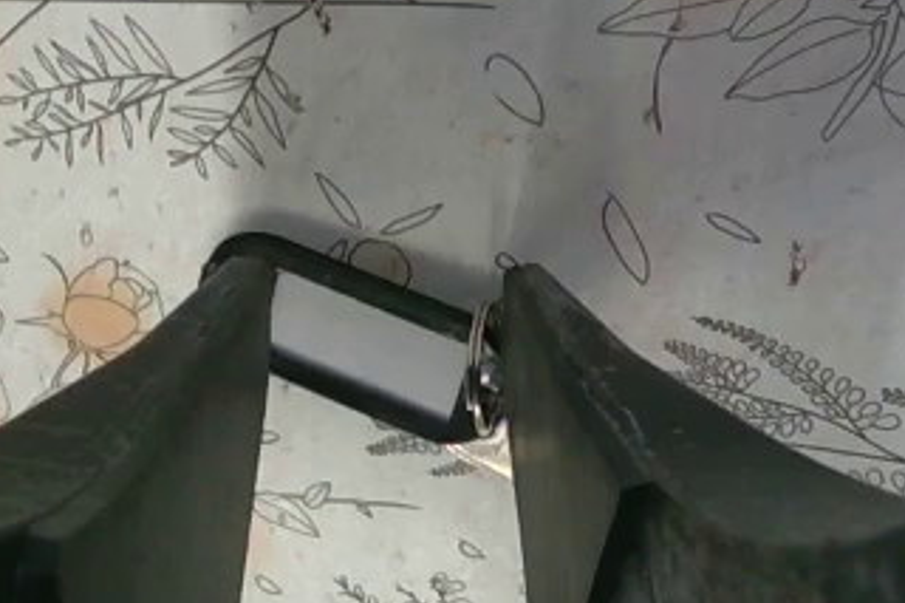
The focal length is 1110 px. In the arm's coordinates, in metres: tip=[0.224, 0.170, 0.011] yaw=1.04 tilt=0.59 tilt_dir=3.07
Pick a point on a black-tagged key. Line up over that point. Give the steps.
Black-tagged key: pixel (366, 355)
Spot straight below the gripper: (395, 272)
Offset right in the picture ≈ -0.003 m
Offset up in the picture ≈ -0.012 m
Picture right, in the arm's axes = (cos(yaw), sin(yaw)) = (cos(1.04), sin(1.04)) = (0.506, 0.862)
Picture up, in the arm's axes = (-sin(yaw), cos(yaw)) = (-0.862, 0.506)
Move = offset right · picture right + offset up · picture up = -0.003 · (0.506, 0.862) + (-0.012) · (-0.862, 0.506) = (0.009, -0.009) m
Target = tip + move = (0.224, 0.170) + (0.009, -0.009) = (0.233, 0.161) m
Distance to move = √(0.009² + (-0.009)²) = 0.013 m
Lined up to begin with (within 0.02 m)? 0.013 < 0.02, so yes
